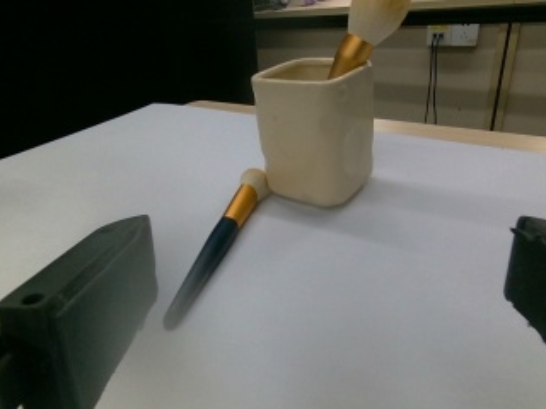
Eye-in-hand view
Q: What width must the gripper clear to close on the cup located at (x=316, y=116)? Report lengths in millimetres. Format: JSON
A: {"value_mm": 95}
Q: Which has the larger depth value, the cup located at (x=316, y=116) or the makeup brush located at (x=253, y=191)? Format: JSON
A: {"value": "makeup brush"}
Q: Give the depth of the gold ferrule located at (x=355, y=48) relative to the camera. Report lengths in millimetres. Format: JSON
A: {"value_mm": 286}
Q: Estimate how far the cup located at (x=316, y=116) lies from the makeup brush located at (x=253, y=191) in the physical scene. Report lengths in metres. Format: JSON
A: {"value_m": 0.094}
